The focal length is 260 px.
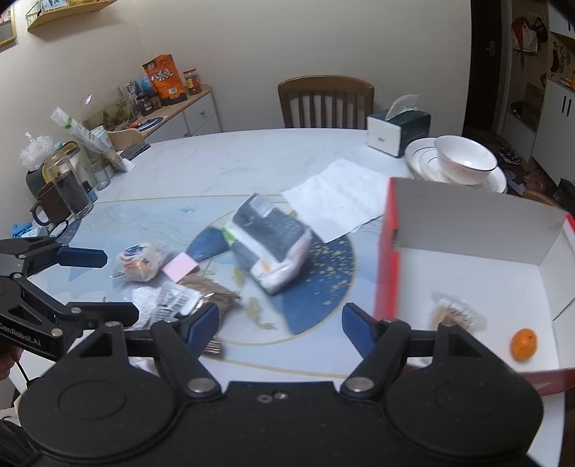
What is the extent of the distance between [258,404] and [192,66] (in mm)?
1481

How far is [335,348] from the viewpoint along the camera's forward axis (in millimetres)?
261

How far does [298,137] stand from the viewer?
24.42 inches

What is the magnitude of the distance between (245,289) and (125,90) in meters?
1.204

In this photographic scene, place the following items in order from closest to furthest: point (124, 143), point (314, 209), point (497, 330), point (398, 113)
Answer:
point (497, 330), point (314, 209), point (398, 113), point (124, 143)

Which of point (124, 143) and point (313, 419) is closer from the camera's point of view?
point (313, 419)

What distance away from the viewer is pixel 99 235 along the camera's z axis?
0.463 m

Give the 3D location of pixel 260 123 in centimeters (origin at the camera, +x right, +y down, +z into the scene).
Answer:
(-11.3, -63.9, 129.4)

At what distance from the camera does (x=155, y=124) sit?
853 mm

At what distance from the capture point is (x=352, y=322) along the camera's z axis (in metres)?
0.120

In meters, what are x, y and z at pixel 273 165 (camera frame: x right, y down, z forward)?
(-0.017, -0.165, 0.536)

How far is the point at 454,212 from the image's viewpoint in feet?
0.898

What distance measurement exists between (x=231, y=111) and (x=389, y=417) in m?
1.459

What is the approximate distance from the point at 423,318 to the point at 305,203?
0.837 feet

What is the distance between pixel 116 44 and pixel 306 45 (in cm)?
91.1

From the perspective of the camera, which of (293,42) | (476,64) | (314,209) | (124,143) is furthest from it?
(476,64)

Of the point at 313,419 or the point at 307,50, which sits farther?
the point at 307,50

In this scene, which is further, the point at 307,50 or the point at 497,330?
the point at 307,50

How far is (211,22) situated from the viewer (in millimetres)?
906

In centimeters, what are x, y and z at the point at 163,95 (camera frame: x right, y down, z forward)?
(-56.1, -71.2, 103.9)

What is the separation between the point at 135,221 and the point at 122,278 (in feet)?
0.489

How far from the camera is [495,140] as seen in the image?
2.002 metres

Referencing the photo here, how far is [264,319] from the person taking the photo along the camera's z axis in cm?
29.7
